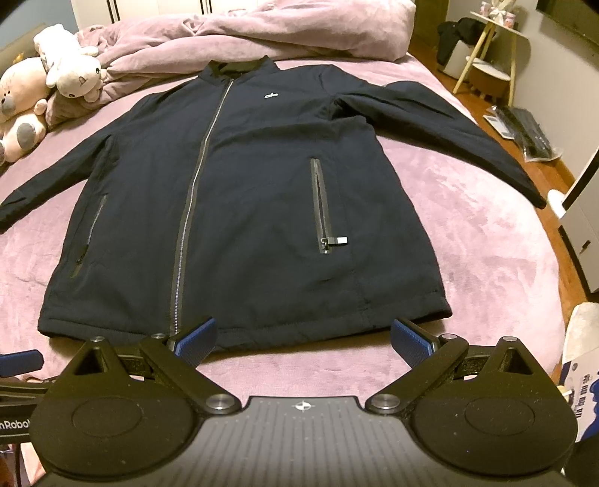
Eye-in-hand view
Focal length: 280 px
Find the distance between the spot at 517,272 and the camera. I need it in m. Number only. 0.294
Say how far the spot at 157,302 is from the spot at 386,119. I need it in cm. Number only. 44.6
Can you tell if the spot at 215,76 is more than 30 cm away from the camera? yes
